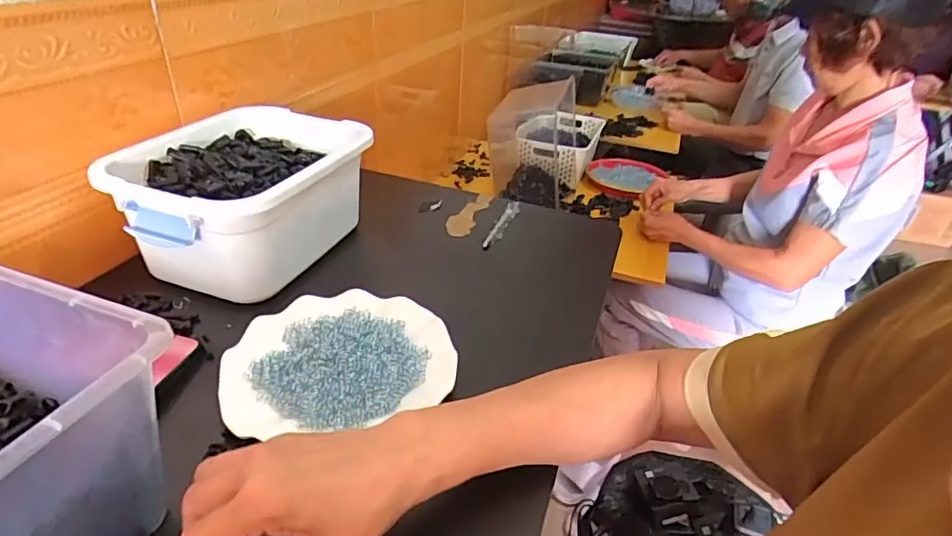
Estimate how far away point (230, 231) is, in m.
0.538
